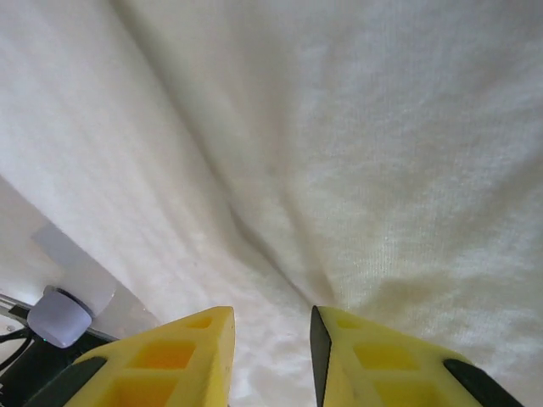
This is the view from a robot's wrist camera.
Which is more close to camera, the small round lavender blob at pixel (58, 315) or the spot at (36, 377)?
Answer:
That's the small round lavender blob at pixel (58, 315).
If I'm looking through this camera, how far away is the white cloth at pixel (356, 170) in cm? No need to be exact.
Answer:
7 centimetres from the camera.
Find the distance between the white cloth at pixel (356, 170) and the small round lavender blob at pixel (58, 315). (Unit: cm) No need to be exact.
Answer:
Straight line: 26 centimetres.
What's the range from the camera to the spot at (173, 258) in cm? No need to be exact.
Answer:
Estimated at 13 centimetres.
What's the distance to the spot at (70, 97) from the camera position in cm? No need to be exact.
Answer:
It's 9 centimetres away.
